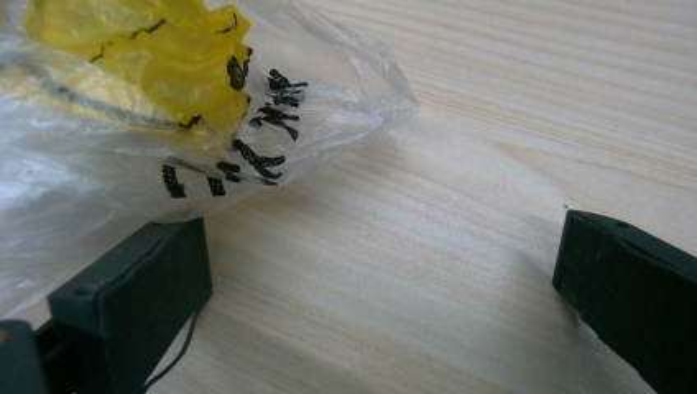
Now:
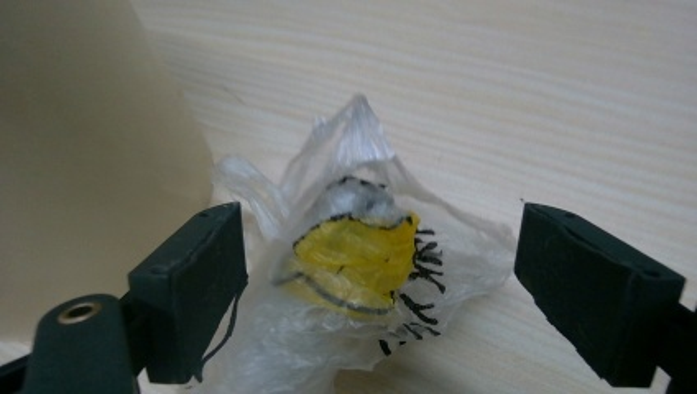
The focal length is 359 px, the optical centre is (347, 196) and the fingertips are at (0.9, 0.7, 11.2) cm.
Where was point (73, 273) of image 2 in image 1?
out of view
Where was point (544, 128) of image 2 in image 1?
out of view
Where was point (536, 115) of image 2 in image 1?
out of view
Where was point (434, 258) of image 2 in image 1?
[289, 98]
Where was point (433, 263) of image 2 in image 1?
[285, 104]
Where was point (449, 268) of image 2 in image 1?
[309, 112]
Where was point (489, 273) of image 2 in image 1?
[373, 134]
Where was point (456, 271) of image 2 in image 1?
[319, 119]
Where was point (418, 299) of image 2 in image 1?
[260, 149]
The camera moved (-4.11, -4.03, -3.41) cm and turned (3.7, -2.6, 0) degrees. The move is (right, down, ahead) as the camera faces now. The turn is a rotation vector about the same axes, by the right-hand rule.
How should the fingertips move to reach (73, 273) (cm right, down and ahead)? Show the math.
Same point in image 1: out of view, so can't triangulate
Depth ≈ 12.4 cm
Right of the camera = (x - centre x) × depth / focal length = (73 - 347) × 12.4 / 359 = -9.5 cm
Down from the camera = (y - centre y) × depth / focal length = (273 - 196) × 12.4 / 359 = 2.7 cm
From the fingertips = (right, down, depth) - fingertips = (-9.5, 2.7, 12.4) - (0.9, 0.7, 11.2) = (-10.4, 2.0, 1.2) cm
Is that point where the fingertips would close? no
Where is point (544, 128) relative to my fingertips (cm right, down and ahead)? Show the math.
Same point in image 1: out of view, so can't triangulate
Depth ≈ 19.1 cm
Right of the camera = (x - centre x) × depth / focal length = (544 - 347) × 19.1 / 359 = 10.5 cm
Down from the camera = (y - centre y) × depth / focal length = (128 - 196) × 19.1 / 359 = -3.6 cm
From the fingertips = (right, down, depth) - fingertips = (10.5, -3.6, 19.1) - (0.9, 0.7, 11.2) = (9.6, -4.3, 7.9) cm
Is that point where the fingertips would close? no
